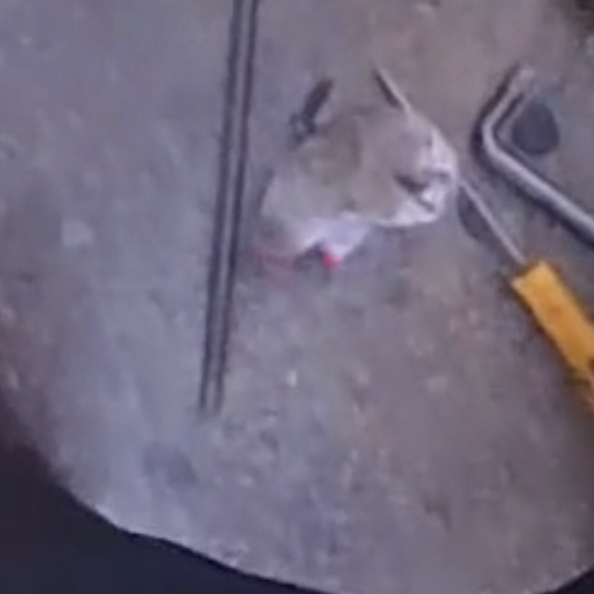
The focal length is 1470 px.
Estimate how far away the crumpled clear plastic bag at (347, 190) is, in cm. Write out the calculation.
Endpoints: (267, 181), (458, 180)
True size ~ 10.9 cm
Apparent size = sqrt((458 - 267)**2 + (181 - 180)**2) = 191 px
Distance = focal length * true size / apparent size = 1470 * 10.9 / 191 = 83.9 cm
